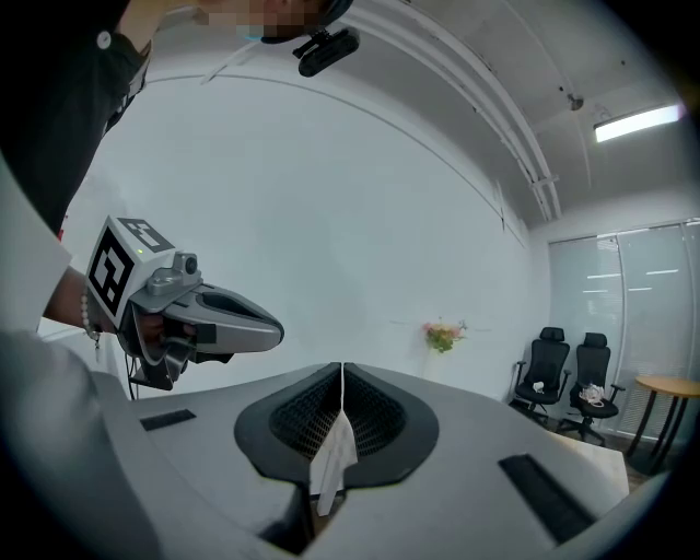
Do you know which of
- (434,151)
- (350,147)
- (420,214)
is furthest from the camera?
(434,151)

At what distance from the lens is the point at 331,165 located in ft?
1.957

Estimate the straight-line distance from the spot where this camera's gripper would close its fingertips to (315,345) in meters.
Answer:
0.489

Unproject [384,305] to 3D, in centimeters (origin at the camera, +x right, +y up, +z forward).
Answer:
(13.7, -10.5, 65.9)

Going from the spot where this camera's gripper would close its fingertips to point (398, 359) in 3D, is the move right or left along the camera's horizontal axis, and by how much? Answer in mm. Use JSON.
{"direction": "right", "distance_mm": 220}

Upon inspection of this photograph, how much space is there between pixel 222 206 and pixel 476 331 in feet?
4.923

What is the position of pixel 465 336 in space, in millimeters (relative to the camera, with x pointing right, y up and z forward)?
(715, -353, 880)

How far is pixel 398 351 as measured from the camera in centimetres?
68.1

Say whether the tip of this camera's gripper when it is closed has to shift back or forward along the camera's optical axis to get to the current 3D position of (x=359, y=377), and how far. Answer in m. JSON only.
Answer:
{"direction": "back", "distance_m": 0.018}

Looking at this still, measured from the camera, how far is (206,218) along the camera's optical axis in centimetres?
42.2

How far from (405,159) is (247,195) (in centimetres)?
79.6

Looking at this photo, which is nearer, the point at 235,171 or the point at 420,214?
the point at 235,171

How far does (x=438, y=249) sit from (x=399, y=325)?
447 millimetres

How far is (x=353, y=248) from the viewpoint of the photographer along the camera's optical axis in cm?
61.8

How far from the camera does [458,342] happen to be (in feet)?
2.799

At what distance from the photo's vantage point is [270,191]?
0.507 meters

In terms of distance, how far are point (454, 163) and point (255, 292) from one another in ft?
4.849

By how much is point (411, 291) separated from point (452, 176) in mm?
893

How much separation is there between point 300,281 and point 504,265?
1700mm

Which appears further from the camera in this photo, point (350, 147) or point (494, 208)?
point (494, 208)

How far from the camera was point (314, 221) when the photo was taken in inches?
22.20

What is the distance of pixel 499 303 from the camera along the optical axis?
1098 mm

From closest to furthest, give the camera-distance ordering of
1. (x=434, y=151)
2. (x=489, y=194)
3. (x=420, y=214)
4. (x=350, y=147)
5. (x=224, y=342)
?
(x=224, y=342), (x=350, y=147), (x=420, y=214), (x=434, y=151), (x=489, y=194)

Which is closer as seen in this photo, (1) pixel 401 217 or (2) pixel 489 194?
(1) pixel 401 217

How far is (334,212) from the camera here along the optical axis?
59.4cm

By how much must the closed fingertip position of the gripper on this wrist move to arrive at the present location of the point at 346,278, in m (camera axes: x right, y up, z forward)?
(-0.010, 0.059, 0.495)

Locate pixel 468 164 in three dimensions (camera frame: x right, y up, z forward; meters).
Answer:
(0.999, 0.979, 1.052)
